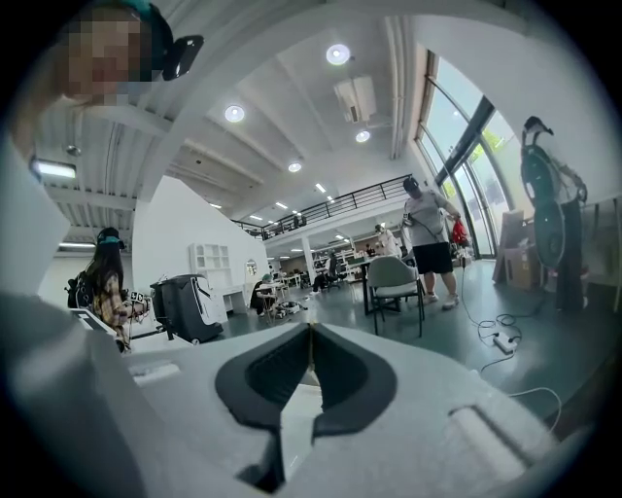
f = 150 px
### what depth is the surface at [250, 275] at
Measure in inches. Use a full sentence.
The camera sees the surface at [250, 275] at a depth of 174.1 inches.

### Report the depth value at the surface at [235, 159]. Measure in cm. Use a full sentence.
The distance from the camera to the surface at [235, 159] is 543.4 centimetres.

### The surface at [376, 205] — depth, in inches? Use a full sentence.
From where the picture was taken, the surface at [376, 205] is about 218.2 inches away.

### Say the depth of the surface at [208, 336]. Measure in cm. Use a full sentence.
Looking through the camera, the surface at [208, 336] is about 176.1 centimetres away.

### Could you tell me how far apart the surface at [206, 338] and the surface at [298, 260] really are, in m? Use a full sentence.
The real-world distance between the surface at [206, 338] and the surface at [298, 260] is approximately 5.820 metres.

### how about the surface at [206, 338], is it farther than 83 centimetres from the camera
Yep

